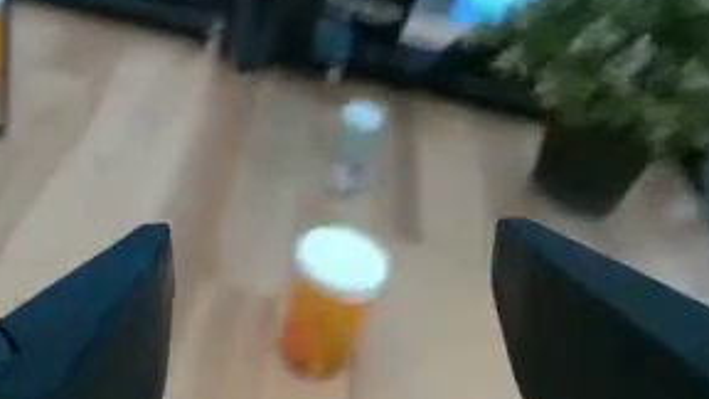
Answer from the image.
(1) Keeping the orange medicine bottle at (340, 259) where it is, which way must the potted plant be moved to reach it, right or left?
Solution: left
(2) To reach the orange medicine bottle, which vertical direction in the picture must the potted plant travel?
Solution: down
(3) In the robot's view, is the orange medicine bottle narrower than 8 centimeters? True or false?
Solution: true
